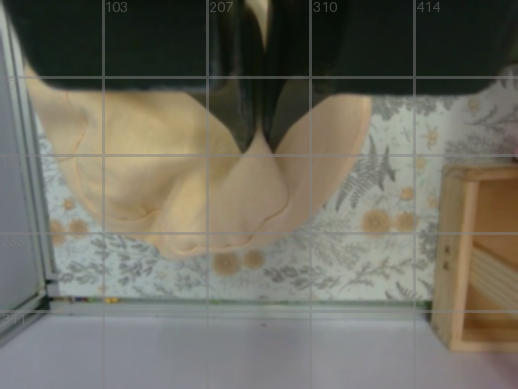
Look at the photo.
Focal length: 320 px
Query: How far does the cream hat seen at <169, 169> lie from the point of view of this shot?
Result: approximately 6.7 inches
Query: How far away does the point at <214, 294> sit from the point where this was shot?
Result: approximately 18.2 inches
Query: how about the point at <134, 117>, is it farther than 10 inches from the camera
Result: no
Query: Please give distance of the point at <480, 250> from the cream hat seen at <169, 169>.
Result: approximately 14.7 inches
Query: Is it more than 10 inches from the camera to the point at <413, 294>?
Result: yes
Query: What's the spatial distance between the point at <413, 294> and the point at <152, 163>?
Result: approximately 16.6 inches
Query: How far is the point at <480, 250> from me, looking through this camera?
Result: approximately 14.3 inches
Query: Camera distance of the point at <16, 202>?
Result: approximately 18.3 inches
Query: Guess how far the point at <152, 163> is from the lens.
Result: approximately 6.6 inches
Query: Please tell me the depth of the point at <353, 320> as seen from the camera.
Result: approximately 18.3 inches
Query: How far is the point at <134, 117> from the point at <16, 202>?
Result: approximately 16.6 inches
